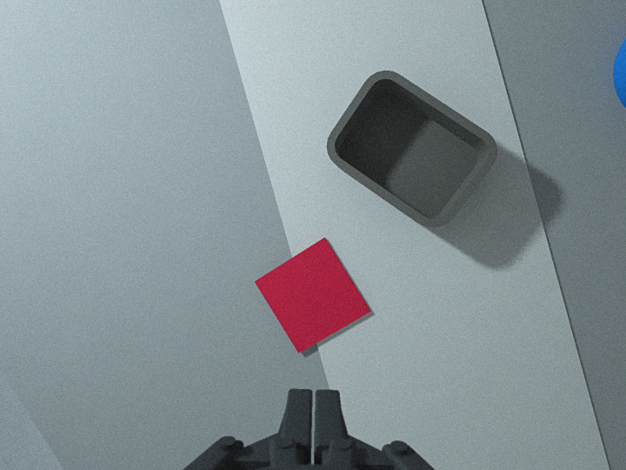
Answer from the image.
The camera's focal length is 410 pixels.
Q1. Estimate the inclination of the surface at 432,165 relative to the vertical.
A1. 90 degrees

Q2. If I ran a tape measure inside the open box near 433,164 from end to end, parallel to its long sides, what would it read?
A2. 4.0 inches

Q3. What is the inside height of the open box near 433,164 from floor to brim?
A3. 1.4 inches

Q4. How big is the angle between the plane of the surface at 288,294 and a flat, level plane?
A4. 0 degrees

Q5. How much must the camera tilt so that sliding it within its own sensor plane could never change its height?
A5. 10 degrees

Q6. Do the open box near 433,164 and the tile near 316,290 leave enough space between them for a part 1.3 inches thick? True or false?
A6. true

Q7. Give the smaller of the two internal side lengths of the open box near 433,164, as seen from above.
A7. 2.7 inches

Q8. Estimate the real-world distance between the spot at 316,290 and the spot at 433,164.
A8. 5.8 inches

